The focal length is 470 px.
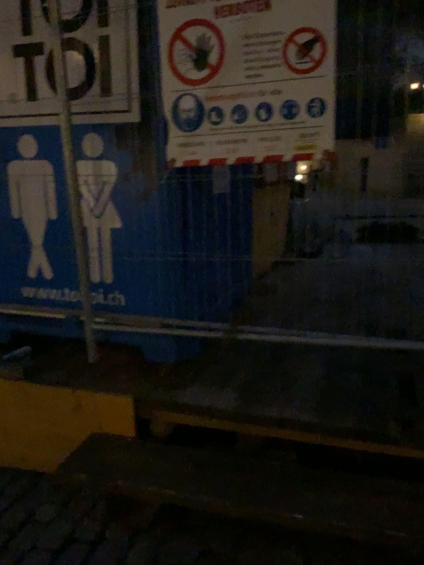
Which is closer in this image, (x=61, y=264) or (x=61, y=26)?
(x=61, y=26)

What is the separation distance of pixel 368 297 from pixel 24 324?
86.8 inches

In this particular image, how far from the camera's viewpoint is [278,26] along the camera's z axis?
153 centimetres

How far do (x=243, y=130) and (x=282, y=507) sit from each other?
4.17ft

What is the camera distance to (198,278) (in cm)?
219

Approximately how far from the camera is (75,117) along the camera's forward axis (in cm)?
194

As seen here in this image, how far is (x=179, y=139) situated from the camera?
1.72 m

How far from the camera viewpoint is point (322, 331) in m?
2.80

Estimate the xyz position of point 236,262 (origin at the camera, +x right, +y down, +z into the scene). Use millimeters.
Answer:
(153, -83, 2873)

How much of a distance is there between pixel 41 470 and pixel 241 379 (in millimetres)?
1032

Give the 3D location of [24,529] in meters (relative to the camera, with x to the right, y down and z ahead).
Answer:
(-0.74, 1.00, 1.86)

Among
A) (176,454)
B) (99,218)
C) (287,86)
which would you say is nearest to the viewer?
(287,86)

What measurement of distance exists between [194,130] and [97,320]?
35.9 inches

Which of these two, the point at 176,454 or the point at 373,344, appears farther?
the point at 176,454

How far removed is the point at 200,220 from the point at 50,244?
26.8 inches

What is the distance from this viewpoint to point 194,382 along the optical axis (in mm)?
2076

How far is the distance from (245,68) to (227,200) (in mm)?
1109

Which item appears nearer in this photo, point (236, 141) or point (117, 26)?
point (236, 141)

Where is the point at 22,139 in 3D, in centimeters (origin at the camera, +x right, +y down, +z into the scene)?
(-81, -59, 204)

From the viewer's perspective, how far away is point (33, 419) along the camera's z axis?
2154mm

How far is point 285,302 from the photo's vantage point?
312 centimetres

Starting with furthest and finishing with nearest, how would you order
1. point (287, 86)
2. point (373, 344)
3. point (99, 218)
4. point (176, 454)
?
1. point (99, 218)
2. point (176, 454)
3. point (373, 344)
4. point (287, 86)

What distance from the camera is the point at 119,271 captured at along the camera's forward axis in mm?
2027
